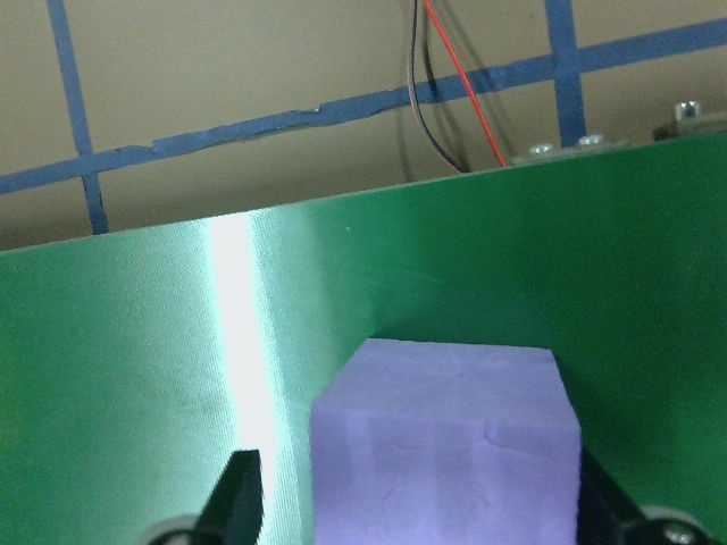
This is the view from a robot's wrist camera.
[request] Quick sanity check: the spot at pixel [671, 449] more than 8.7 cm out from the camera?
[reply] Yes
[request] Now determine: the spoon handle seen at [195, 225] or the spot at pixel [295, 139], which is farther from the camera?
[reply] I can't answer that: there isn't a spoon handle in the photo.
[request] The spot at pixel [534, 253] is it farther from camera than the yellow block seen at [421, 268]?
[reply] There isn't a yellow block in this view.
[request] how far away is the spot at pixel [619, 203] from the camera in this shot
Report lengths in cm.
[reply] The depth is 15.0 cm.
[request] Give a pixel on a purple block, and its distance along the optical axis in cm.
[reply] [443, 443], 12.2 cm
